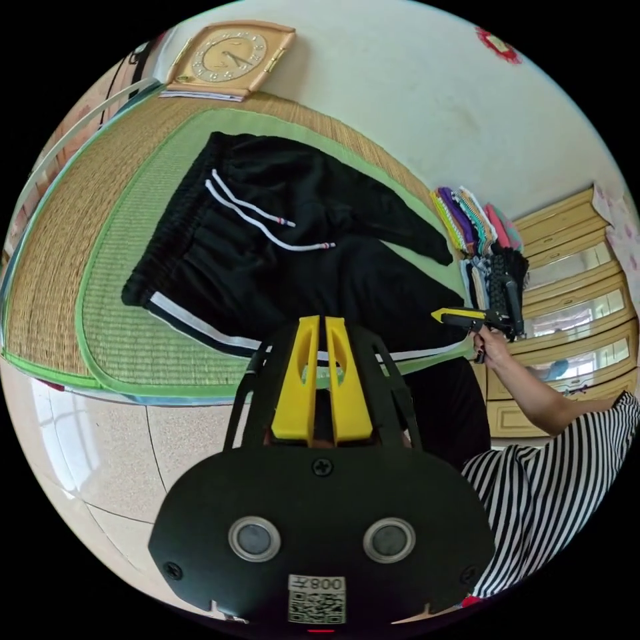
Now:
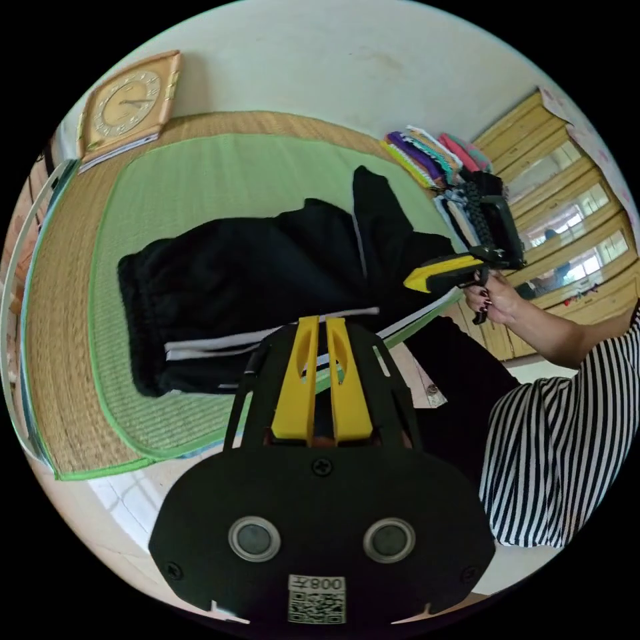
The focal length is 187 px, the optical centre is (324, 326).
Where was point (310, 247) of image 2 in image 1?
[340, 254]
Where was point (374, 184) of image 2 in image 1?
[413, 225]
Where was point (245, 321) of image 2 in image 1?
[257, 289]
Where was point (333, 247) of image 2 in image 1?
[359, 262]
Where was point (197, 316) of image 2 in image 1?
[214, 265]
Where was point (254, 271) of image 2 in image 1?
[283, 251]
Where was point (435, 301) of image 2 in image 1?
[437, 347]
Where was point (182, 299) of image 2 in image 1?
[207, 244]
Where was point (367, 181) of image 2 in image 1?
[408, 220]
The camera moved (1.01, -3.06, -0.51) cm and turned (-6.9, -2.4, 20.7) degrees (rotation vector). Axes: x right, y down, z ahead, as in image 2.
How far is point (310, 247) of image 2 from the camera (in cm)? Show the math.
Match in image 1: (340, 254)
Lens distortion: small
Corrected for the turn = (340, 254) rotated by (6.9, 2.4, -20.7) degrees = (317, 225)
Parallax in y = 225 − 247 = -22 px
Pixels from centre = 225 − 326 = -101 px
Depth = (focal length × move down − pixels from centre × move ahead) ÷ parallax = (187 × (-3.06) − (-101) × (-0.51)) ÷ (-22) = (-572.22 − 51.51) ÷ (-22) = -623.73 ÷ (-22) = 28.4 cm
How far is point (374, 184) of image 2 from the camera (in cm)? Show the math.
Match in image 1: (413, 225)
Lens distortion: too large to triangulate
Depth ≈ 41.7 cm
